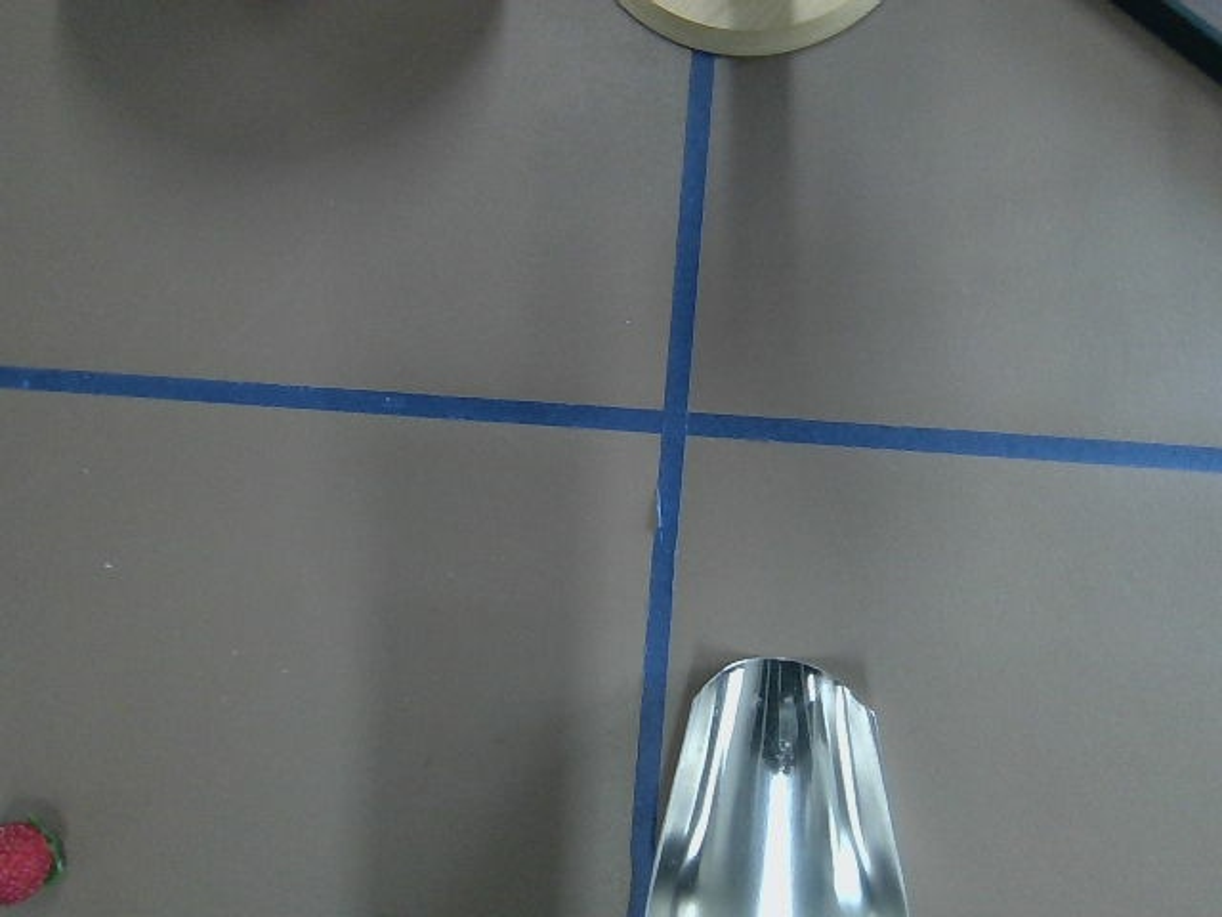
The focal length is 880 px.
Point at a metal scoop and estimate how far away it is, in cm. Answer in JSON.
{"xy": [778, 816], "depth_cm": 33.7}
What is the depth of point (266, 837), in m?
0.38
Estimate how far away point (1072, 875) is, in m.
0.35
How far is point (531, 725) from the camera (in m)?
0.37
